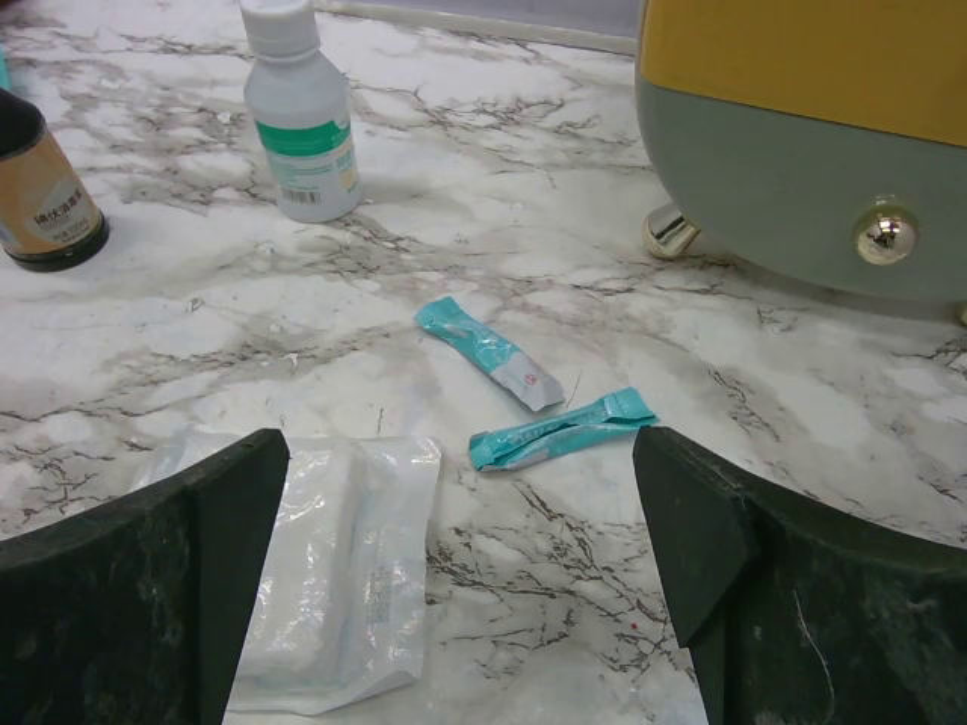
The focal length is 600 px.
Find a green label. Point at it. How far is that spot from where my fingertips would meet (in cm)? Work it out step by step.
Where the fingertips would meet: pixel (459, 438), depth: about 14.9 cm
Green label: pixel (287, 142), depth: about 26.9 cm
Forward = object depth - fingertip depth = 26.9 - 14.9 = 12.0 cm
Right of the fingertips: about -8.3 cm
Down from the fingertips: about -11.9 cm
Distance = sqrt(forward^2 + right^2 + down^2) = sqrt(12.0^2 + (-8.3)^2 + (-11.9)^2) = 18.8 cm
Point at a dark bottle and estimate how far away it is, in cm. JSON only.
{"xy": [52, 222], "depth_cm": 26.3}
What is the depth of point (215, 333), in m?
0.26
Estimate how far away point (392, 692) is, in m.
0.19
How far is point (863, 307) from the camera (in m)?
0.29
